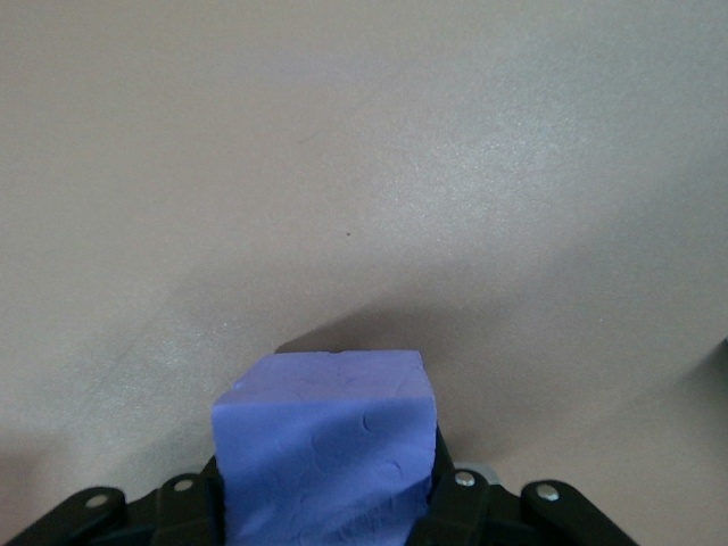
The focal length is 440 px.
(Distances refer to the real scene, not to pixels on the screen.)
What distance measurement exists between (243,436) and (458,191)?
0.114 m

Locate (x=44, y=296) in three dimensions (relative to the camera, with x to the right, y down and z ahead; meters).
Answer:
(-0.135, 0.009, 0.183)

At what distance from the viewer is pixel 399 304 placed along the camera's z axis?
17.2 cm

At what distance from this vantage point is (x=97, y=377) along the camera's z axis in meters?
0.183

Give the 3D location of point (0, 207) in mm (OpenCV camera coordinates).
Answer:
(-153, -28, 183)

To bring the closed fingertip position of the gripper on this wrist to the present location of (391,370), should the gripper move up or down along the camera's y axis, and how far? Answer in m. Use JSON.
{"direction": "up", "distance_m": 0.030}

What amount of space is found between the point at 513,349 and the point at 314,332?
7.8 centimetres

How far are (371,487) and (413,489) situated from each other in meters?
0.011

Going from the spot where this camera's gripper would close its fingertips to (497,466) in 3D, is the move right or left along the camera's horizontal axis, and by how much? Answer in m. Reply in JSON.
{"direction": "right", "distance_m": 0.062}

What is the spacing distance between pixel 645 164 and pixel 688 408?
0.094 m

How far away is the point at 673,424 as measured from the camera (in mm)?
167

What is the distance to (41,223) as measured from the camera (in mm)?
182

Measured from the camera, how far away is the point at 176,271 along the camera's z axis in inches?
7.03

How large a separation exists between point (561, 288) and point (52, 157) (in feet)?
0.693

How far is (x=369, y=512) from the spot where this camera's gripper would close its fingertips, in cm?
4.9

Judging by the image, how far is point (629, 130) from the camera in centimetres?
16.3

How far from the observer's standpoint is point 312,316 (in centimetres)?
17.5

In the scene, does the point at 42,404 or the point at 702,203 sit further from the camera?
the point at 42,404

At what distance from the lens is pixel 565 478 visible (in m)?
0.171

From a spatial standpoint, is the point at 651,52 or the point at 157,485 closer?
the point at 651,52

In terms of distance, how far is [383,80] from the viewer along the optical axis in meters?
0.168

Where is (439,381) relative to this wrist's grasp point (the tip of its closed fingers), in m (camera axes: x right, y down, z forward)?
(0.039, -0.018, 0.009)

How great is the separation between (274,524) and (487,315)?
103mm

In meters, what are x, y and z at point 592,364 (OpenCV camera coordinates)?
(0.087, 0.034, 0.168)
